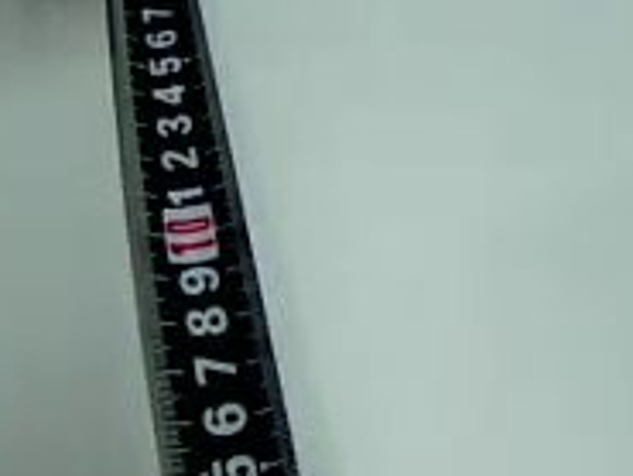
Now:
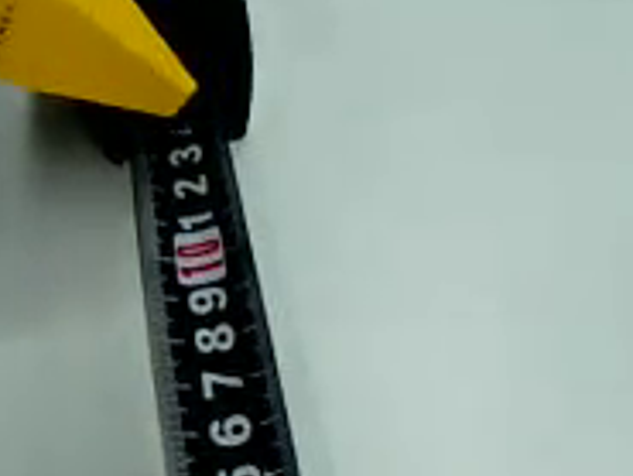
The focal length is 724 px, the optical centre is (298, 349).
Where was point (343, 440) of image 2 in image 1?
[281, 153]
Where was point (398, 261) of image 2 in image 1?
[331, 27]
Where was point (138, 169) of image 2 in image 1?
out of view
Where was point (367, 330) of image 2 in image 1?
[303, 75]
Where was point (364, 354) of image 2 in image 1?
[300, 91]
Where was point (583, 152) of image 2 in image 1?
out of view
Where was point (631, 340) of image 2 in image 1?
[539, 87]
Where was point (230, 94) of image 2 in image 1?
out of view
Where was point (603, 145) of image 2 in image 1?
out of view
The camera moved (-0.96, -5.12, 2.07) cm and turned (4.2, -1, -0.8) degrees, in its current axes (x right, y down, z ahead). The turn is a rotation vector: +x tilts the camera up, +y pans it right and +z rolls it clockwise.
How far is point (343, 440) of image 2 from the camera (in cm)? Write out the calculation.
Match in image 1: (281, 153)
Lens distortion: small
With the camera's turn undone = (281, 153) rotated by (-4.2, 1, 0.8) degrees = (296, 209)
Disparity in y = 209 − 440 = -231 px
Pixels from centre = 209 − 349 = -140 px
Depth = (focal length × move down − pixels from centre × move ahead) ÷ disparity = (724 × (-5.12) − (-140) × 2.07) ÷ (-231) = (-3706.88 − (-289.8)) ÷ (-231) = -3417.08 ÷ (-231) = 14.8 cm
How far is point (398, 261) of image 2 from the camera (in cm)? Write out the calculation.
Match in image 1: (331, 27)
Lens distortion: too large to triangulate
Estimated depth ≈ 16.0 cm
